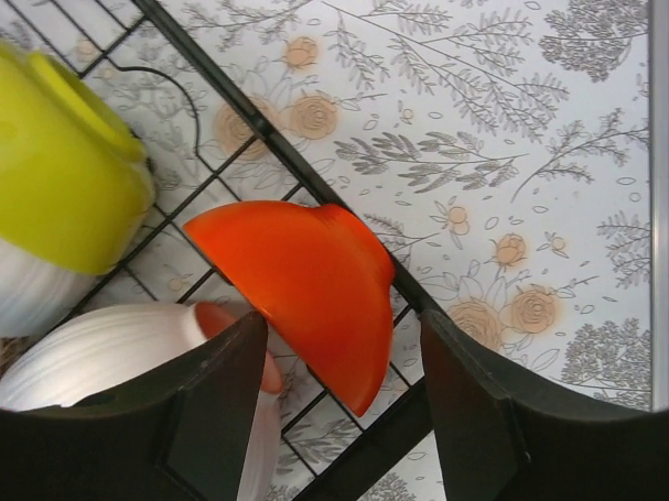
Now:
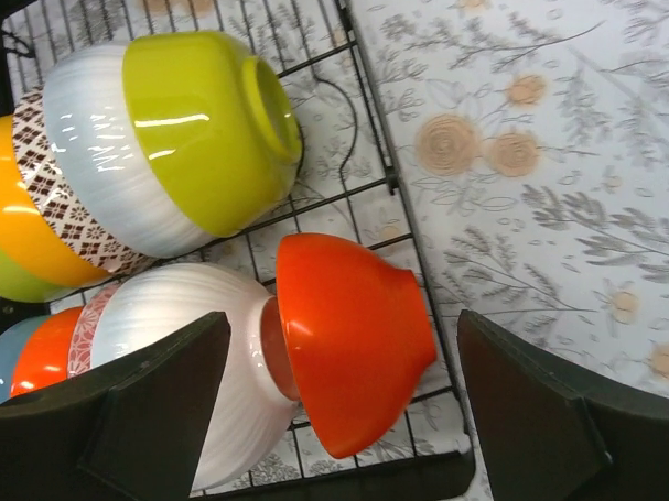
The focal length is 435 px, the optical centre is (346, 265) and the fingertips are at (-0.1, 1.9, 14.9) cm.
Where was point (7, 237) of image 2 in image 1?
out of view
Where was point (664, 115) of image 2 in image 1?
[425, 42]
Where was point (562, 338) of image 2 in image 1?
[422, 268]
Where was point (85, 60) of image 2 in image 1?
out of view
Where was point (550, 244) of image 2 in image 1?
[378, 189]
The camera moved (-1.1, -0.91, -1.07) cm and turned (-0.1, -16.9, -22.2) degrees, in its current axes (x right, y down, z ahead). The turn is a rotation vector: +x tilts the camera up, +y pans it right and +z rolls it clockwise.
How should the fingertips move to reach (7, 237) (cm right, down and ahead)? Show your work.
Same point in image 1: out of view, so can't triangulate
Depth ≈ 22.4 cm
Right of the camera ≈ -17.8 cm
Down from the camera ≈ -1.5 cm
Offset = (right, down, depth) − fingertips = (-17.8, -1.5, 22.4) − (-0.1, 1.9, 14.9) = (-17.7, -3.4, 7.5) cm
Between the fingers? no
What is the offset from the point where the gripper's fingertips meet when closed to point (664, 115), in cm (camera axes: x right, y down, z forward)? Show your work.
Same point in image 1: (425, 42)
Lens distortion: small
Corrected for the turn = (425, 42) rotated by (0.1, 16.9, 22.2) degrees = (661, 90)
Disparity in y = 90 − 115 = -25 px
Pixels from centre = 90 − 265 = -175 px
Depth = (focal length × move down − pixels from centre × move ahead) ÷ disparity = (435 × (-0.91) − (-175) × (-1.07)) ÷ (-25) = (-395.85 − 187.25) ÷ (-25) = -583.1 ÷ (-25) = 23.3 cm
Right of the camera ≈ 17.3 cm
Down from the camera ≈ -8.2 cm
Offset = (right, down, depth) − fingertips = (17.3, -8.2, 23.3) − (-0.1, 1.9, 14.9) = (17.4, -10.1, 8.4) cm
Between the fingers? no
